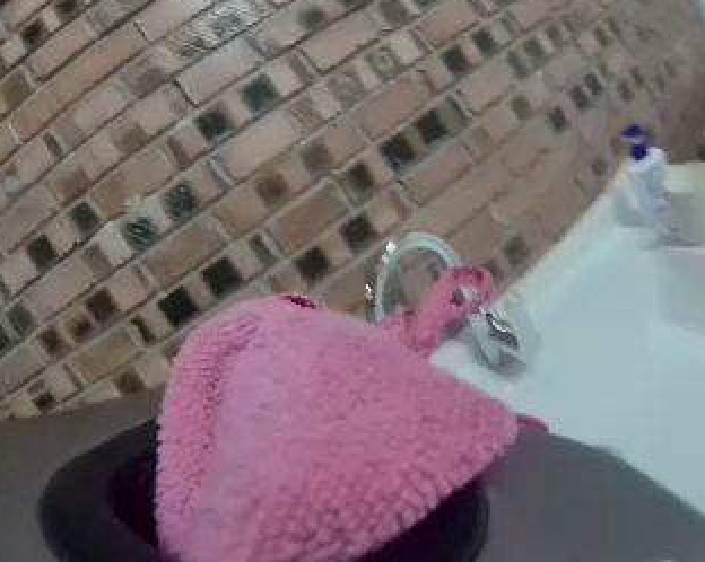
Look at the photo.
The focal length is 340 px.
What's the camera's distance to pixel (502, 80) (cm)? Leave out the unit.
48.7
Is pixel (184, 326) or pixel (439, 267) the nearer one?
pixel (184, 326)
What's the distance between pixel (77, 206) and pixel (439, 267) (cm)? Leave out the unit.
53.4
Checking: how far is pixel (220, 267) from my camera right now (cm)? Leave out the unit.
43.7
